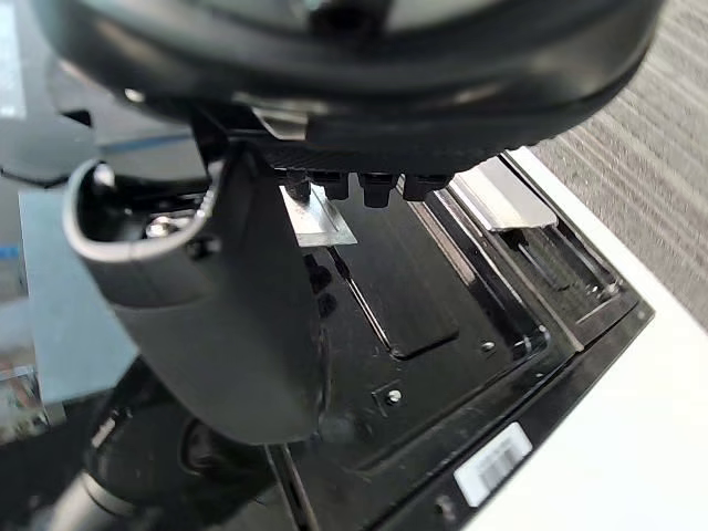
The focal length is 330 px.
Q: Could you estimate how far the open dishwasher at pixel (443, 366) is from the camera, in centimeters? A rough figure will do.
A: 20
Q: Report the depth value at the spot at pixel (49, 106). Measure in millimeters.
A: 146
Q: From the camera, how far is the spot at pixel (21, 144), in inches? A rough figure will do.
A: 6
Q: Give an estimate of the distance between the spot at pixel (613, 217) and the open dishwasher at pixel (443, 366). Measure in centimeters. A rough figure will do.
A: 51
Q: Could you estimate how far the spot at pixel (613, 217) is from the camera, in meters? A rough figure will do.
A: 0.54
